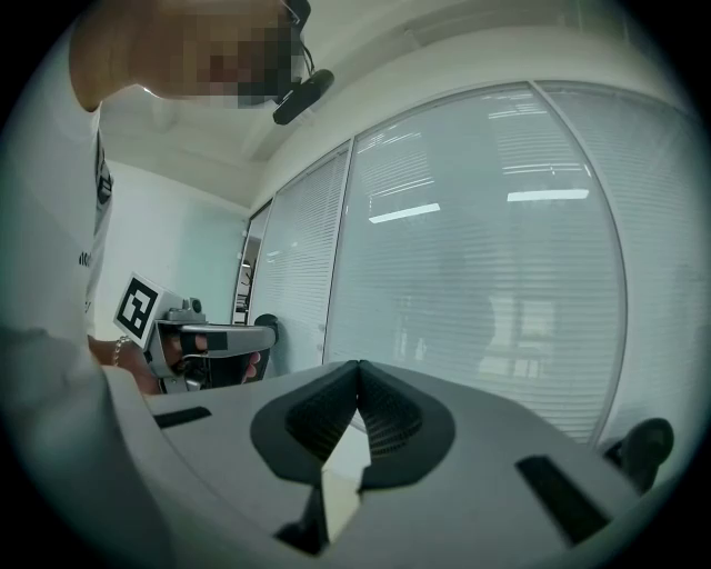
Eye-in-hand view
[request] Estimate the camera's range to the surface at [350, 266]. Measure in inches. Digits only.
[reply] 28.8
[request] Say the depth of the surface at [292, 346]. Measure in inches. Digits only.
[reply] 35.3
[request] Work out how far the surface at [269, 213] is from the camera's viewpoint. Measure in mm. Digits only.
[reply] 1484
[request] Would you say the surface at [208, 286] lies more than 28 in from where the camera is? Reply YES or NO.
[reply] YES
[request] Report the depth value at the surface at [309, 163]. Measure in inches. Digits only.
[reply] 45.8
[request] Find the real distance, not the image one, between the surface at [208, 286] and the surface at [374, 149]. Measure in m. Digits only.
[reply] 2.350
